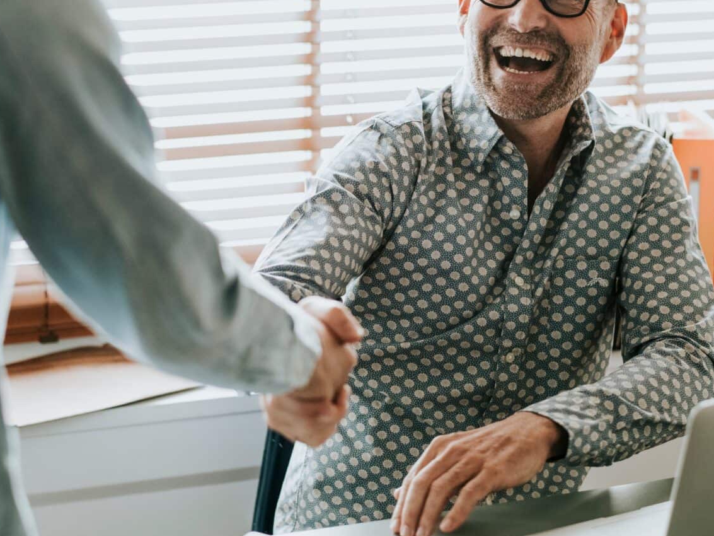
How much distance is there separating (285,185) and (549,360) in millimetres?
786

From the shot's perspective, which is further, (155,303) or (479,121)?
(479,121)

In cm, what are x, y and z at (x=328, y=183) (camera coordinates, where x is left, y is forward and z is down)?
(4, 170, -12)

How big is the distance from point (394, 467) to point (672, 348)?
41 cm

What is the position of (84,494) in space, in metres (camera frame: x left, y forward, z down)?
(0.46, 2.11, 0.38)

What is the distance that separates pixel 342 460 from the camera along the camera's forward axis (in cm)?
173

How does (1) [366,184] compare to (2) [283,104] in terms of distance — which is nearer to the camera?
(1) [366,184]

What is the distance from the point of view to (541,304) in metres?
1.78

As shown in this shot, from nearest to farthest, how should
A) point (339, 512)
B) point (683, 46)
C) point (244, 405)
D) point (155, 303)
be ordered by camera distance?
point (155, 303), point (339, 512), point (244, 405), point (683, 46)

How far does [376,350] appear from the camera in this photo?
174 centimetres

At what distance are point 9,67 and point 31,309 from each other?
5.66ft

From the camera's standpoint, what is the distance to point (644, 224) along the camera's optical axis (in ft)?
5.78

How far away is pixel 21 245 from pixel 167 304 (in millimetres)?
1549

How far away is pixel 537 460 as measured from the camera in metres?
1.41

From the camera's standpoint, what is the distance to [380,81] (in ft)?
7.87

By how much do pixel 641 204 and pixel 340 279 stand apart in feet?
1.52

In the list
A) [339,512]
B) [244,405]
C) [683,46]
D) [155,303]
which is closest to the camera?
[155,303]

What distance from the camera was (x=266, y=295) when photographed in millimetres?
871

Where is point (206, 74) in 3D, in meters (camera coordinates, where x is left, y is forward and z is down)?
(0.28, 2.31, -0.36)

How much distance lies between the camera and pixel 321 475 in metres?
1.74

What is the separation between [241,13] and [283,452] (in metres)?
0.92

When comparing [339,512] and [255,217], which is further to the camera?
[255,217]

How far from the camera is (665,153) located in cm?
184
